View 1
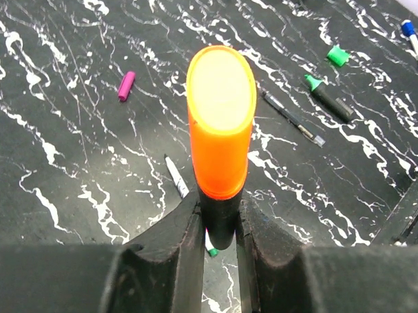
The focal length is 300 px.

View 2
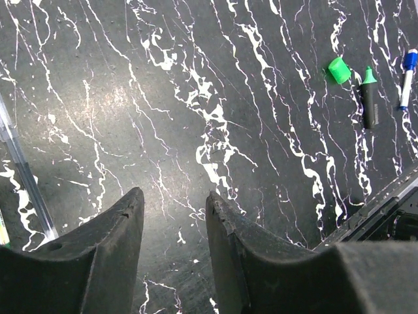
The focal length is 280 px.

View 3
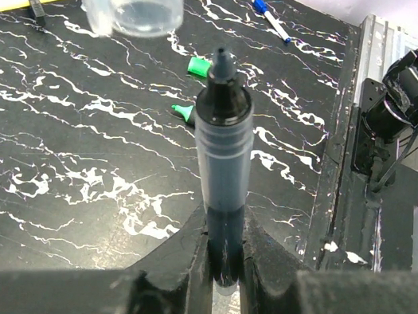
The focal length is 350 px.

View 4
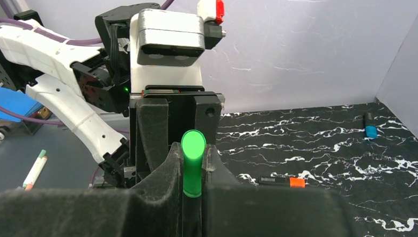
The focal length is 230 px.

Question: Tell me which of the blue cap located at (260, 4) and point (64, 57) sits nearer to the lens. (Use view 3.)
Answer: Going with point (64, 57).

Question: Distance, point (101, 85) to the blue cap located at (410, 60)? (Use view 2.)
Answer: 54.7 cm

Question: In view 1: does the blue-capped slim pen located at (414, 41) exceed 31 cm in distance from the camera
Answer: Yes.

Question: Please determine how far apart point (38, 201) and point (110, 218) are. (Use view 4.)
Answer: The distance is about 1.1 cm.

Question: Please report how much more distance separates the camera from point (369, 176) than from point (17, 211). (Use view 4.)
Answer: It's 53.1 cm deeper.

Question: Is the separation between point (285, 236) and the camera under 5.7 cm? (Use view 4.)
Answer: Yes.

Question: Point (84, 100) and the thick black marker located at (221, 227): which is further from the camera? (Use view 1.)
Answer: Point (84, 100), I'd say.

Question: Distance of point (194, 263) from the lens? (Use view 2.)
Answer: It's roughly 32.6 cm from the lens.

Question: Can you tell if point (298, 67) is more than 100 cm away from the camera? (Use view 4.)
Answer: No.

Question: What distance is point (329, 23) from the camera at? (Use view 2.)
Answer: The camera is 44.5 cm from point (329, 23).

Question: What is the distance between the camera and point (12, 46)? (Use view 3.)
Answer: It's roughly 47.9 cm from the lens.

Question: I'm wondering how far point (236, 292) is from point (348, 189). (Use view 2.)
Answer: approx 44.9 cm

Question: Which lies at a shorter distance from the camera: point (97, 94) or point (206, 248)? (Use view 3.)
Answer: The closer one is point (206, 248).

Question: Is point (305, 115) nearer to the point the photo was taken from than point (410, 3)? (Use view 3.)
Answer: Yes.

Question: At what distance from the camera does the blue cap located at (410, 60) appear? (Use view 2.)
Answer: Its depth is about 54.2 cm.

